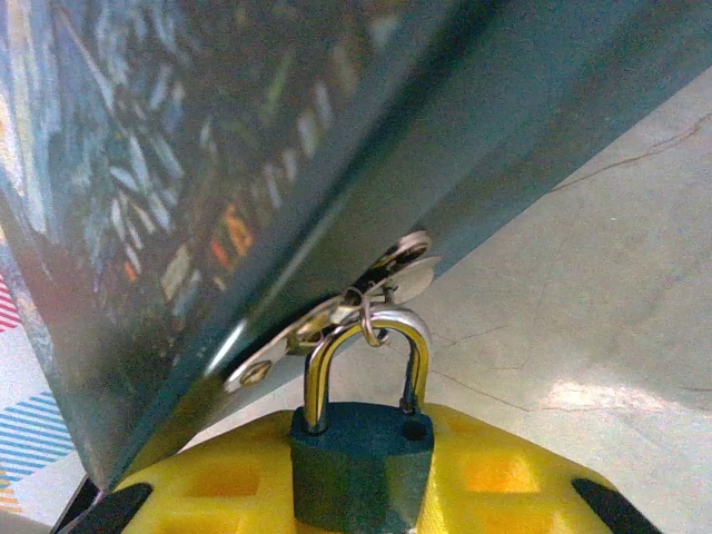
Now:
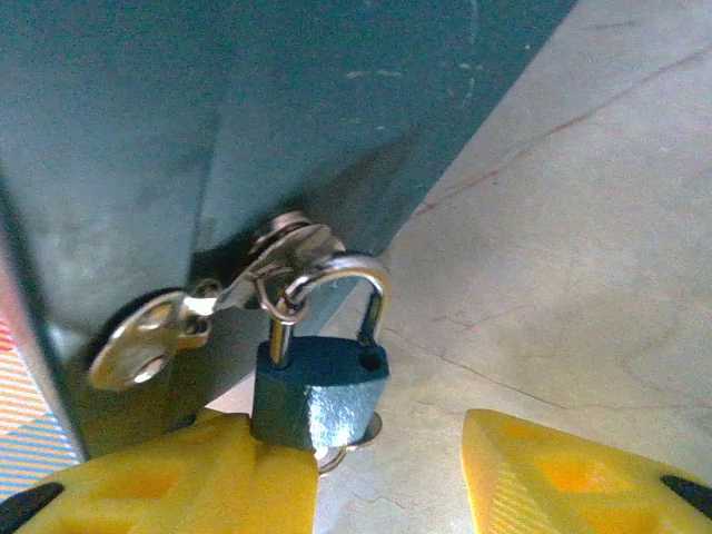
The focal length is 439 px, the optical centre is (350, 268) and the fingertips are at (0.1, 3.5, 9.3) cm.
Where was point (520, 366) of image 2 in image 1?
[493, 376]
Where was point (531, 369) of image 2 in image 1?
[502, 379]
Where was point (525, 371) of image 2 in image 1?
[497, 380]
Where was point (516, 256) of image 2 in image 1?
[499, 287]
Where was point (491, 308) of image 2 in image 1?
[475, 328]
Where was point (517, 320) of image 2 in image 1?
[495, 338]
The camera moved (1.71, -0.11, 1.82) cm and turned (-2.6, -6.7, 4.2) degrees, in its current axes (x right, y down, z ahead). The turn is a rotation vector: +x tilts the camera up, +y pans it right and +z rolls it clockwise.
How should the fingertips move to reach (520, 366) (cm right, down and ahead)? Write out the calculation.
In image 1: (493, 376)
Lens distortion: small
With the camera's turn undone = (493, 376) rotated by (2.6, 6.7, -4.2) degrees = (558, 347)
Shift in x = 558 − 520 = 38 px
Pixels from centre = 558 − 350 = 208 px
Depth = (focal length × move right − pixels from centre × move ahead) ÷ shift = (439 × 1.71 − 208 × 1.82) ÷ 38 = (750.69 − 378.56) ÷ 38 = 372.13 ÷ 38 = 9.8 cm
Right of the camera = (x − centre x) × depth ÷ focal length = (520 − 350) × 9.8 ÷ 439 = 3.8 cm
Down from the camera = (y − centre y) × depth ÷ focal length = (366 − 268) × 9.8 ÷ 439 = 2.2 cm
Offset = (right, down, depth) − fingertips = (3.8, 2.2, 9.8) − (0.1, 3.5, 9.3) = (3.7, -1.3, 0.5) cm
Between the fingers? maybe
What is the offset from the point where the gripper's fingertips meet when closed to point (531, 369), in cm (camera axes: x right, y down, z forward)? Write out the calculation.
In image 1: (502, 379)
Lens distortion: small
With the camera's turn undone = (502, 379) rotated by (2.6, 6.7, -4.2) degrees = (568, 349)
Shift in x = 568 − 531 = 37 px
Pixels from centre = 568 − 350 = 218 px
Depth = (focal length × move right − pixels from centre × move ahead) ÷ shift = (439 × 1.71 − 218 × 1.82) ÷ 37 = (750.69 − 396.76) ÷ 37 = 353.93 ÷ 37 = 9.6 cm
Right of the camera = (x − centre x) × depth ÷ focal length = (531 − 350) × 9.6 ÷ 439 = 4.0 cm
Down from the camera = (y − centre y) × depth ÷ focal length = (369 − 268) × 9.6 ÷ 439 = 2.2 cm
Offset = (right, down, depth) − fingertips = (4.0, 2.2, 9.6) − (0.1, 3.5, 9.3) = (3.9, -1.3, 0.3) cm
Between the fingers? maybe
